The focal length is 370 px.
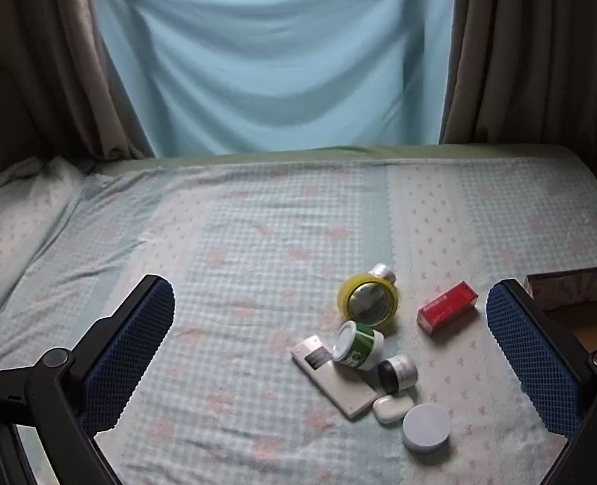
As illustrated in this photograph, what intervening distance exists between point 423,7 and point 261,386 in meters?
1.08

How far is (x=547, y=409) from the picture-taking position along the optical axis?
0.07 meters

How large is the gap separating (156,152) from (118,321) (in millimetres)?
1482

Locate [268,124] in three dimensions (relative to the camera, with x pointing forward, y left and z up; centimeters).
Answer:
(126.5, 10.8, 41.1)

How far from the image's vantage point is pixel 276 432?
0.52 metres

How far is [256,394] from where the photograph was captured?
1.885ft

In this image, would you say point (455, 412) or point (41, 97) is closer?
point (455, 412)

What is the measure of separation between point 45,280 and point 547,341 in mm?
1025

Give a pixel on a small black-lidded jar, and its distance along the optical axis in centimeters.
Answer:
(397, 374), 51.9 centimeters

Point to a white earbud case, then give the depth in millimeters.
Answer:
(391, 409), 509 millimeters

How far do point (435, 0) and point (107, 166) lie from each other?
1.20 meters

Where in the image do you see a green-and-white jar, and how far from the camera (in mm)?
(358, 344), 544 mm

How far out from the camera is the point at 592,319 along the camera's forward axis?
20.22 inches

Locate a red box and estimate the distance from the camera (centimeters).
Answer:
(447,308), 58.9 centimeters

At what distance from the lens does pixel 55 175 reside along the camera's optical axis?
1016 millimetres

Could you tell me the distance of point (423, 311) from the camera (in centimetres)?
59.6

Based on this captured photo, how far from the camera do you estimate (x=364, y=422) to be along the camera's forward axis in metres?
0.52

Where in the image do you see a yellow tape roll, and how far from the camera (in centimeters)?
(370, 302), 64.5 centimeters

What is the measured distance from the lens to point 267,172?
3.285ft

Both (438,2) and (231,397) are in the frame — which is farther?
(438,2)

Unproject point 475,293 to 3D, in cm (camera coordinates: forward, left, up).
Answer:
(59.6, -30.3, -9.9)

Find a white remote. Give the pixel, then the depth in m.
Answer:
(332, 376), 0.565 m

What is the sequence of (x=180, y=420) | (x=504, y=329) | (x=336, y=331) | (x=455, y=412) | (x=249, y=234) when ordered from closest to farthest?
1. (x=504, y=329)
2. (x=455, y=412)
3. (x=180, y=420)
4. (x=336, y=331)
5. (x=249, y=234)
